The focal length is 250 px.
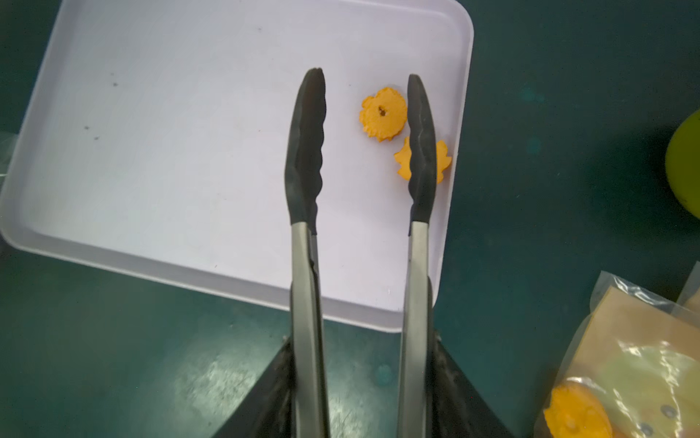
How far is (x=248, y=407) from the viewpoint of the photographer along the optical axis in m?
0.067

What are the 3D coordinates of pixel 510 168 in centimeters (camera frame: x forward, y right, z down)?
(21.2, 13.1, -3.7)

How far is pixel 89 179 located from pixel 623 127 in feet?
1.581

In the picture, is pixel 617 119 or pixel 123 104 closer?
pixel 617 119

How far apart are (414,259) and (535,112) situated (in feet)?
0.695

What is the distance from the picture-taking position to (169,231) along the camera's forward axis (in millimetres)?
218

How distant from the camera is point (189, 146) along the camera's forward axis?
0.228m

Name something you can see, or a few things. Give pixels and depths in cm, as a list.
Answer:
- flower-shaped round (383, 114): 21.0 cm

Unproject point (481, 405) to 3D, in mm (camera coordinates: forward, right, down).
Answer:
(64, 32, 47)

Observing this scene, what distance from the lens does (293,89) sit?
0.752ft

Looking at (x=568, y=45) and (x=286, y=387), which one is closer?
(x=286, y=387)

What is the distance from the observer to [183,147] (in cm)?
22.8

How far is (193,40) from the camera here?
9.51 inches

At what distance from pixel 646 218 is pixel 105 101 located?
495mm

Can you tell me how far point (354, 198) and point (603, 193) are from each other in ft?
0.685

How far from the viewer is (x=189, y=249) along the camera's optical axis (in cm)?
21.6

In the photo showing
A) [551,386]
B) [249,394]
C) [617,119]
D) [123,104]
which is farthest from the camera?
[123,104]

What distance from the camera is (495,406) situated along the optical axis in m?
0.190
